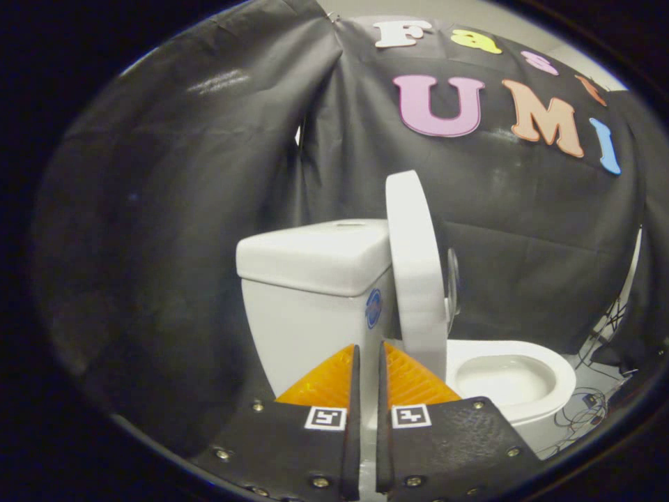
Seen from the camera, the open bowl at (511, 380) lies at a depth of 346mm.
Judging by eye, point (185, 333) is 442mm from the camera.
The tank at (313, 293) is at a depth of 182mm.
Comparing point (366, 293) with point (272, 342), the object at greater depth is point (272, 342).
The distance between the lens and point (546, 147) is 459mm.
In this image, the depth of point (350, 147) is roughly 697mm.
Point (551, 181) sits 486mm from the camera.
Measured from the camera, point (217, 275) is 497mm away.
